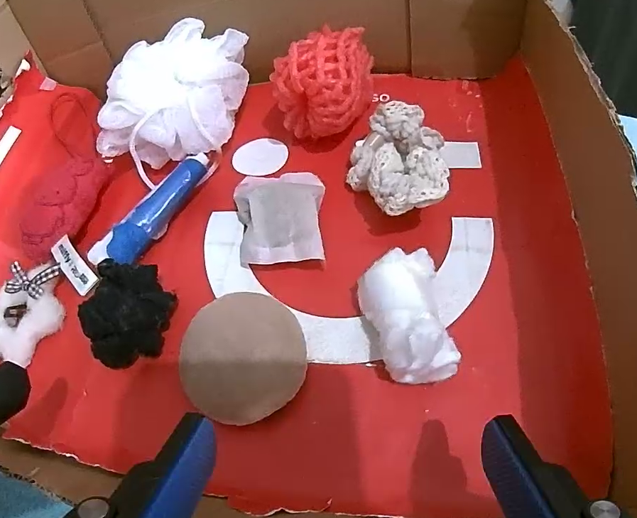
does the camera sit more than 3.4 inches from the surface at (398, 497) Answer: yes
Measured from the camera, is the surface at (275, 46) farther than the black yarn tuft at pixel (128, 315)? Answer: yes
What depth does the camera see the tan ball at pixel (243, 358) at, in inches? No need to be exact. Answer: roughly 6 inches
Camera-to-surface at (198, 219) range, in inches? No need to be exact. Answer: roughly 9 inches
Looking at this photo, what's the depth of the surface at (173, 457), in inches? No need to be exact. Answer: roughly 3 inches
